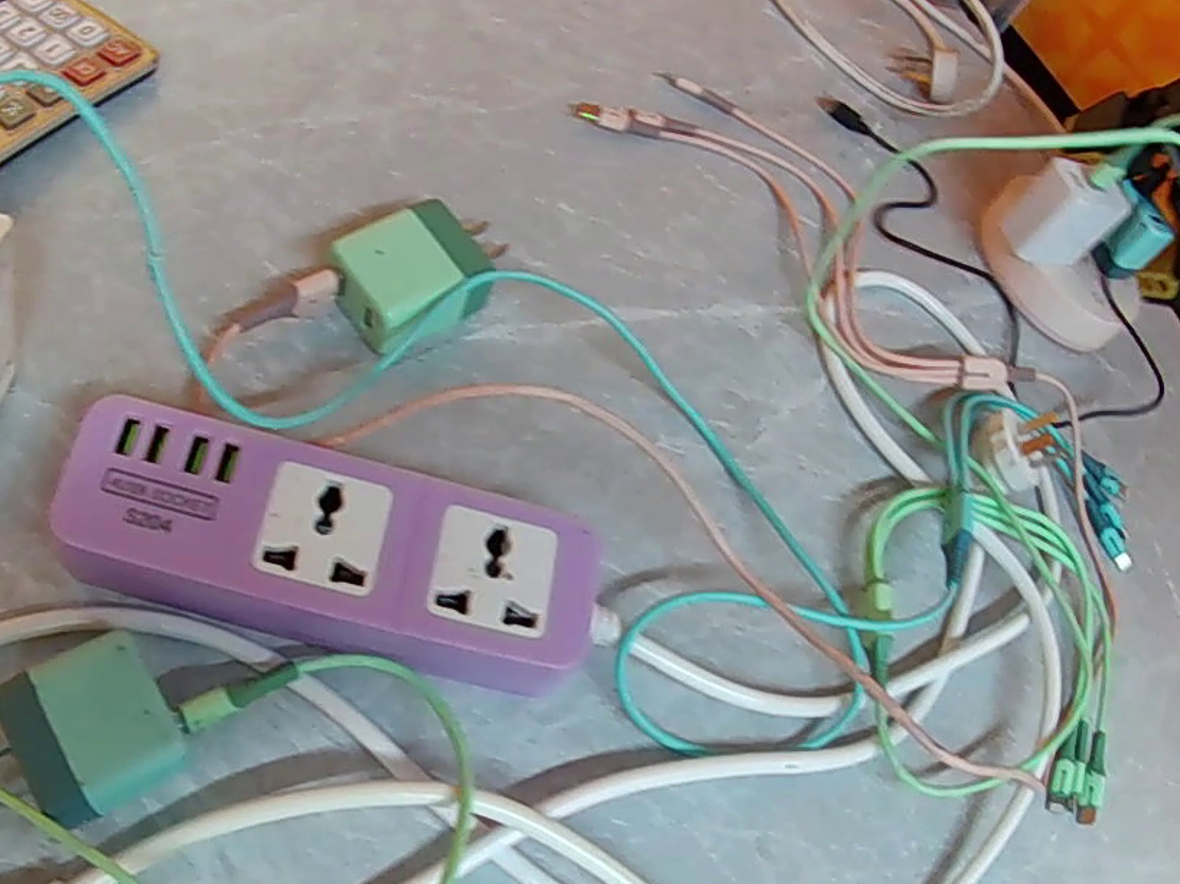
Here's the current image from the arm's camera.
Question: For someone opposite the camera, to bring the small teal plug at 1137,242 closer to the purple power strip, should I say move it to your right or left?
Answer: Right

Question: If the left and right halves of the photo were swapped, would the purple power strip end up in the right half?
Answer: Yes

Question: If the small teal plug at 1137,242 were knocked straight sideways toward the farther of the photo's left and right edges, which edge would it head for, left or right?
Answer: Left

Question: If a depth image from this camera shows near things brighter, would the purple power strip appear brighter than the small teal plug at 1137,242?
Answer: Yes

